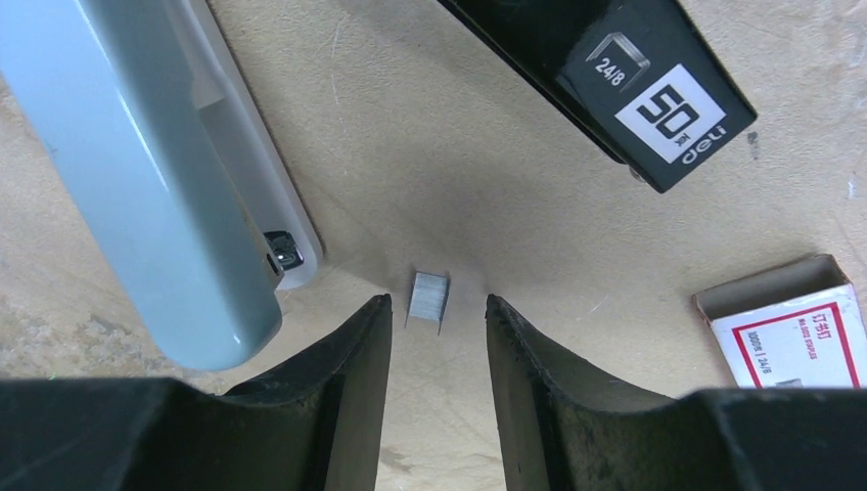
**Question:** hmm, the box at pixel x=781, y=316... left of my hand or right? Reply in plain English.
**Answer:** Right, that's it.

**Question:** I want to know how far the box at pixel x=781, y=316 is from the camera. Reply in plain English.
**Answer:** It's about 13 centimetres away.

